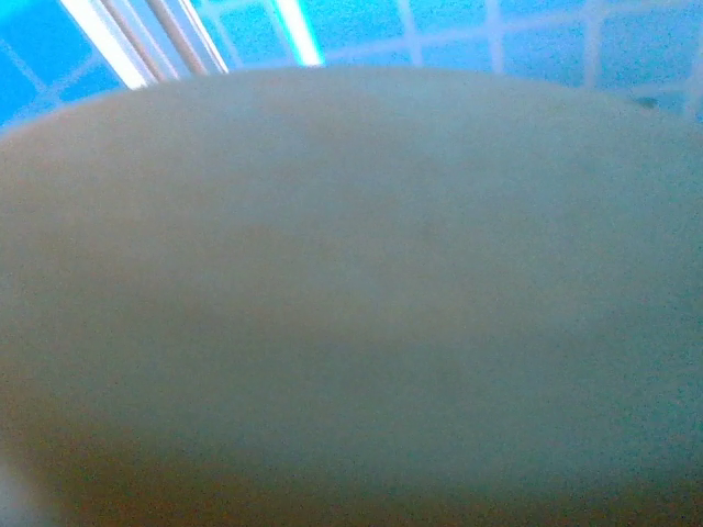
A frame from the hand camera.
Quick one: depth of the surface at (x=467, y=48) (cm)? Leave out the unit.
19
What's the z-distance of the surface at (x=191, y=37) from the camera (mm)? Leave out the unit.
243
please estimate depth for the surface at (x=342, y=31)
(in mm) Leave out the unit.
213
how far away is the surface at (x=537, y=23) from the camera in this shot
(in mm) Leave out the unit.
176
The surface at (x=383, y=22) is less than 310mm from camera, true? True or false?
True.
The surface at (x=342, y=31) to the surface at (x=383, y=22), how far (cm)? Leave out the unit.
2
